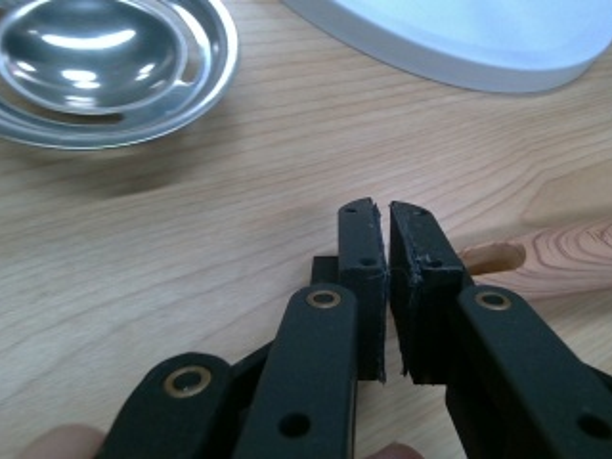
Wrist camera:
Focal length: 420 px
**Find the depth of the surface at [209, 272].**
102 mm

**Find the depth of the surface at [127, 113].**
104 mm

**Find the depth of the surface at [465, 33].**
153 mm

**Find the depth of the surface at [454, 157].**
137 mm

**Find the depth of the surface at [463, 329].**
65 mm

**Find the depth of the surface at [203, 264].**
102 mm

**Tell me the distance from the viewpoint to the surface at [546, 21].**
172 mm

